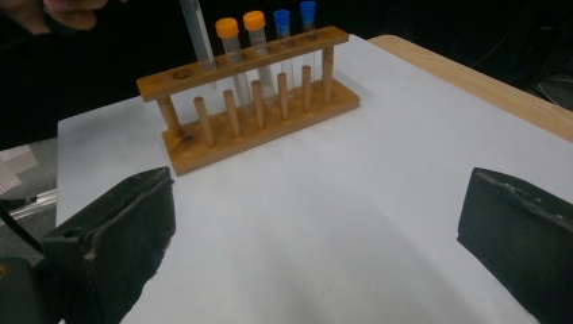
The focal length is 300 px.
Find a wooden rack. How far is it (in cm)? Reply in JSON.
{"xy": [202, 142], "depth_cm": 32.9}
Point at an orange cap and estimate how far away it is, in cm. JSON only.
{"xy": [226, 24], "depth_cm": 28.1}
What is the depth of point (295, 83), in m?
0.436
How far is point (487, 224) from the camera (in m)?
0.077
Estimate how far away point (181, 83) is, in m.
0.286
